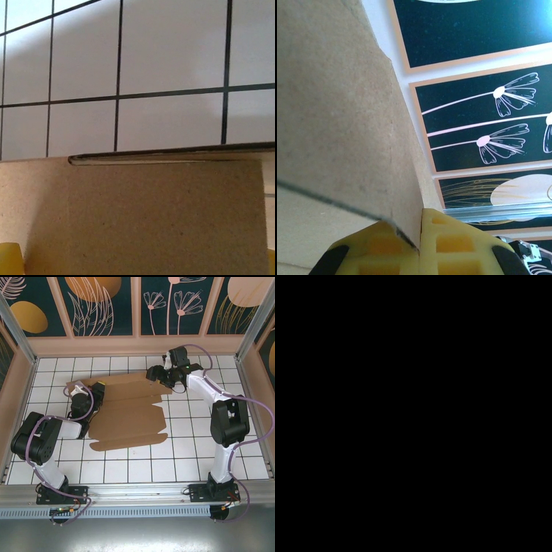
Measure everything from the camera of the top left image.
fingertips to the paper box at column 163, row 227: 4 centimetres
